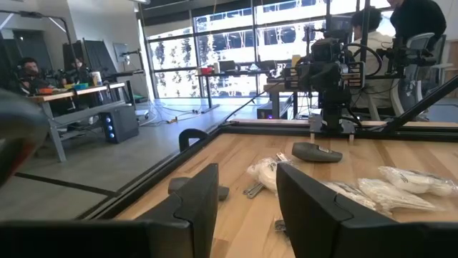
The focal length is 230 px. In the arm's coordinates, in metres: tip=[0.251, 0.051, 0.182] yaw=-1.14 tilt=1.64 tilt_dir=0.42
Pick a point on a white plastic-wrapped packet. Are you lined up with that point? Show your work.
White plastic-wrapped packet: at (412, 181)
Spot straight below the gripper: below the image
Offset right in the image ~ 0.281 m
Offset up in the image ~ 0.244 m
Image right, in the arm's axes = (cos(yaw), sin(yaw)) = (cos(-1.14), sin(-1.14)) = (0.418, -0.909)
Image up, in the arm's axes = (-sin(yaw), cos(yaw)) = (0.909, 0.418)
Move = offset right * image right + offset up * image up = 0.281 * (0.418, -0.909) + 0.244 * (0.909, 0.418) = (0.339, -0.153) m
Target = tip + move = (0.251, 0.051) + (0.339, -0.153) = (0.590, -0.102) m
Length of the move = sqrt(0.339**2 + (-0.153)**2) = 0.372 m
Lined up (within 0.02 m)? 0.372 >= 0.02, so no
